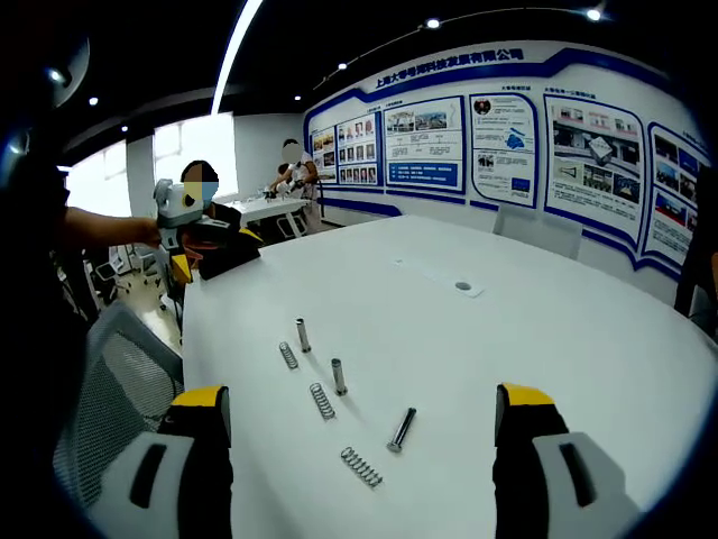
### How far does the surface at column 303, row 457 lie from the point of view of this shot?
19.6 cm

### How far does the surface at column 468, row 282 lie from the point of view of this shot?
54.8 cm

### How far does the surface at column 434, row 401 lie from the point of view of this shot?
26.0 cm

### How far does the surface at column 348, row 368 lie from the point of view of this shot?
32.4 cm

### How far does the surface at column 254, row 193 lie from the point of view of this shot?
418.4 cm

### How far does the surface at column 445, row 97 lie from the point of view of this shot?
182.2 cm

